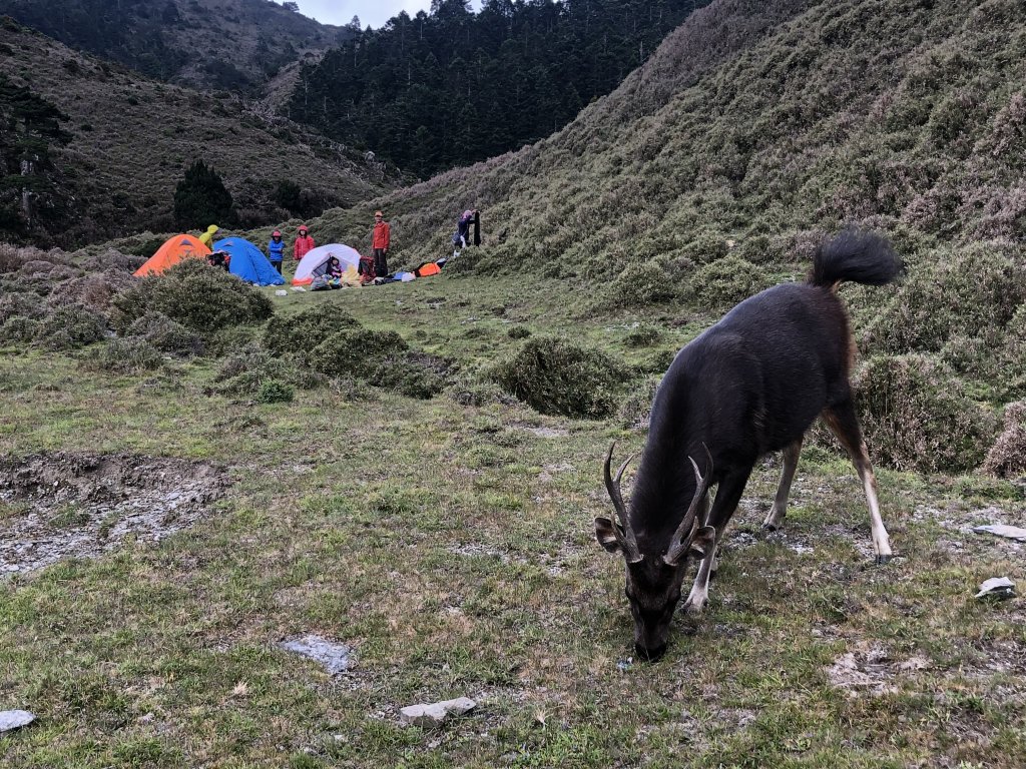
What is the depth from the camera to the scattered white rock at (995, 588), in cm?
446.5
